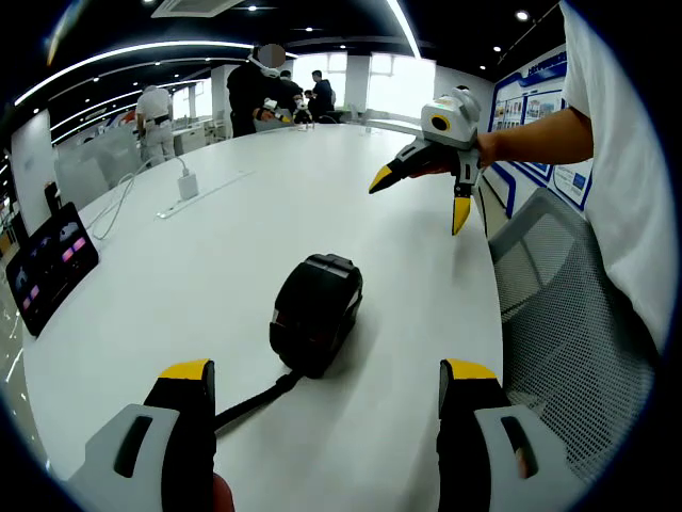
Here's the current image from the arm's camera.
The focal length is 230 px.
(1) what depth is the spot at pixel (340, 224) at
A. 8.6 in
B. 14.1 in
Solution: B
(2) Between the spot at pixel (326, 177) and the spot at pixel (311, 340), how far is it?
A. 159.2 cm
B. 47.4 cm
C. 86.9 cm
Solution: B
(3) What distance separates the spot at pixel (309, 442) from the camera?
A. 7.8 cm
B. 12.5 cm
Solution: B
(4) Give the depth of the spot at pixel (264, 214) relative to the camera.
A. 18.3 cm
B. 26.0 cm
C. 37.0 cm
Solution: C
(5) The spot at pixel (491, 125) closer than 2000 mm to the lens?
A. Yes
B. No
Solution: B
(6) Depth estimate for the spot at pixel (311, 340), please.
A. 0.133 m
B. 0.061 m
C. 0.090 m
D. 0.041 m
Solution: A
